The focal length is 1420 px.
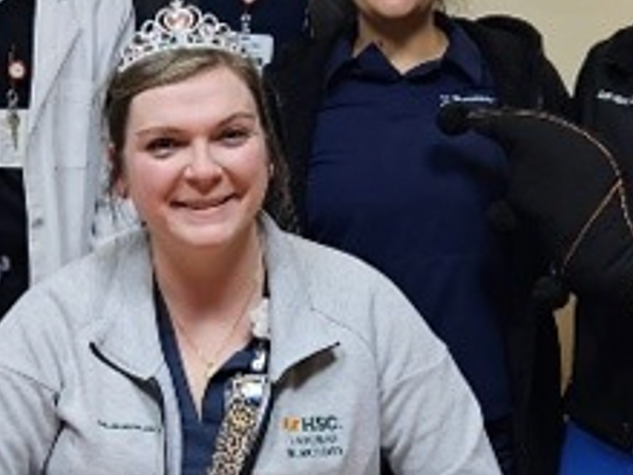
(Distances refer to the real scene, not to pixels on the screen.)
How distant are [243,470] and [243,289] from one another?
0.24 m

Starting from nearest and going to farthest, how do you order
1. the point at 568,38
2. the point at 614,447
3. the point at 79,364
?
1. the point at 79,364
2. the point at 614,447
3. the point at 568,38

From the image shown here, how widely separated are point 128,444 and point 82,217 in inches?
36.4

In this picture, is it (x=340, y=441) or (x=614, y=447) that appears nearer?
(x=340, y=441)

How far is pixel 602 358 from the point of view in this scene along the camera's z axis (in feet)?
7.32

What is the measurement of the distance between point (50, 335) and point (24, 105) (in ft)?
2.94

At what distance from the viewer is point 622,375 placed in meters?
2.19

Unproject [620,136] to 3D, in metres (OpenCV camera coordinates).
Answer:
(0.45, -0.15, 2.20)

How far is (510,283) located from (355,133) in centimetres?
34

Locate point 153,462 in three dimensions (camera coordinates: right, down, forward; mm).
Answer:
(-201, 276, 1758)

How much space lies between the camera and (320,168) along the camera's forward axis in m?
2.31

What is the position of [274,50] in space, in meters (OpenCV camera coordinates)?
(-0.08, -0.36, 2.69)

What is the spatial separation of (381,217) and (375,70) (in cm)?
26

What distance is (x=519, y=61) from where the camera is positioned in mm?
2378

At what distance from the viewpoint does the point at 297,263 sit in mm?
1900

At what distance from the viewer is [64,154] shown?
2.59 metres

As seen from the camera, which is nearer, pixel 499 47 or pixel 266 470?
pixel 266 470

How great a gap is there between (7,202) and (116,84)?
785 mm

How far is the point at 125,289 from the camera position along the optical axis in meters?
1.84

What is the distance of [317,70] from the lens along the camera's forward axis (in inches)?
93.1

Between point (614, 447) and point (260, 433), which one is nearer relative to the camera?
point (260, 433)

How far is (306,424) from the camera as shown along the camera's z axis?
181 cm

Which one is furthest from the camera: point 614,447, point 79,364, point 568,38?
point 568,38
